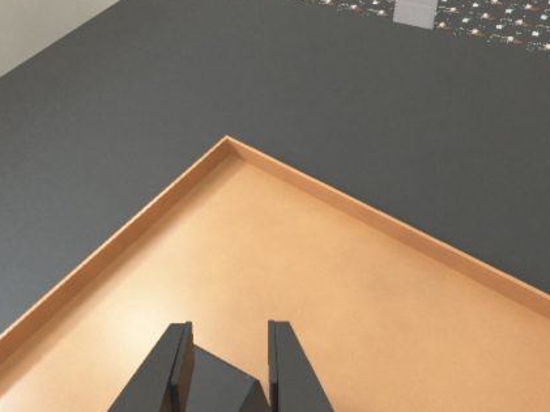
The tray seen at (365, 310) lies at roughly 9.5 in from the camera.
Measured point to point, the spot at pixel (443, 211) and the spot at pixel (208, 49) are 11.0 in apart.
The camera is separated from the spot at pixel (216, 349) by 9.3 in.
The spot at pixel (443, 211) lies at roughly 11.1 in from the camera.
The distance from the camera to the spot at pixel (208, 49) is 16.8 in.
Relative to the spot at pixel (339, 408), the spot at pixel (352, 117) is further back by 5.2 in.
